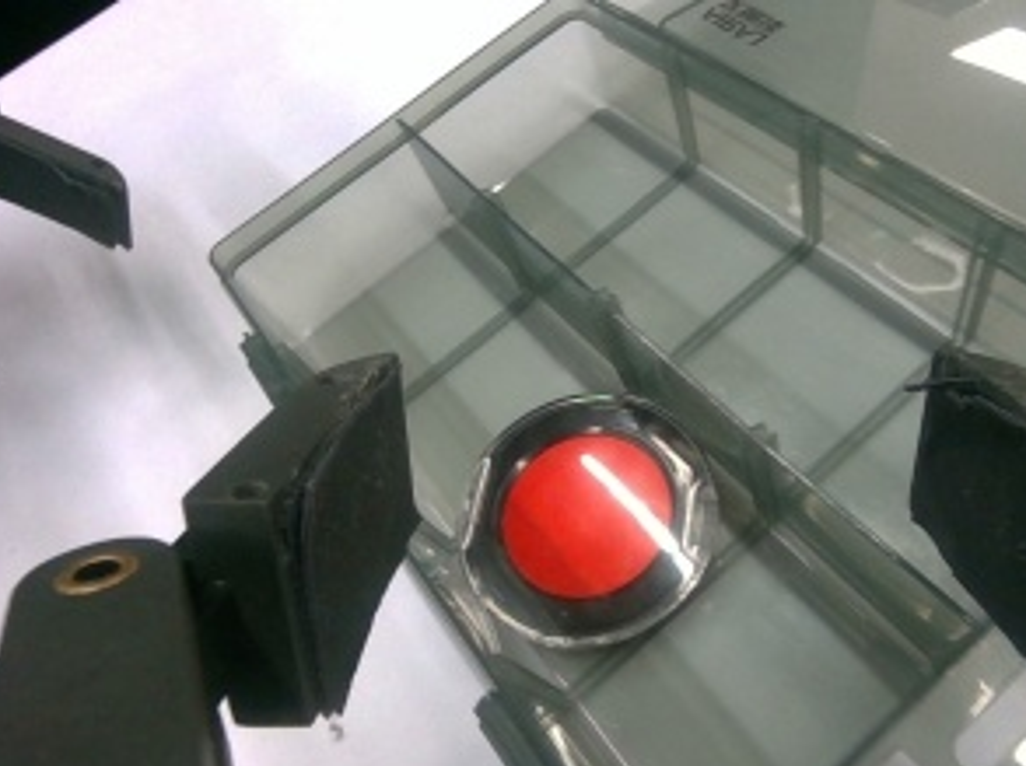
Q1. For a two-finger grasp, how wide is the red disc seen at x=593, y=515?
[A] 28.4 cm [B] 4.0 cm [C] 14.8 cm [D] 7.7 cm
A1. [B]

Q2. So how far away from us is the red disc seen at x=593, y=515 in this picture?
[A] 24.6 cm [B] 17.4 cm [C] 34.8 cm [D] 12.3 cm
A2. [B]

